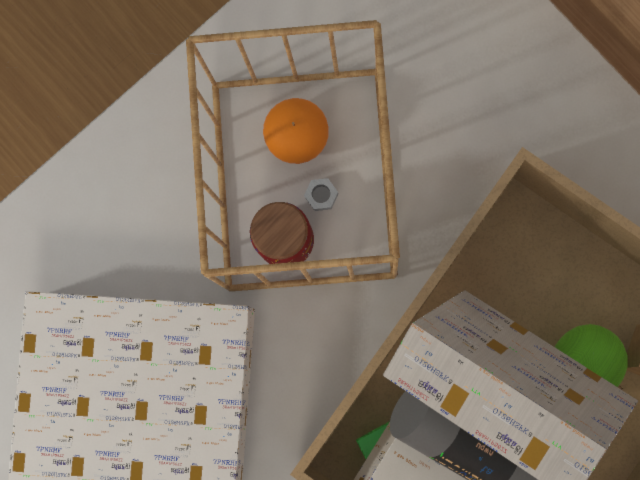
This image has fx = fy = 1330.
The straight-line distance between the box near <510, 389> and the jar near <281, 233> is 0.31 m.
Between the box near <510, 389> and the nut near <321, 184>, the lens is nearest to the box.
Measured from the camera, the surface at <34, 158> is 2.19 m away.
In this image, the depth of the jar near <281, 233> is roughly 1.36 m.
The surface at <132, 341> lies at roughly 1.38 m from the camera.
Relative to the camera, the surface at <231, 327> sits at a depth of 1.38 m.
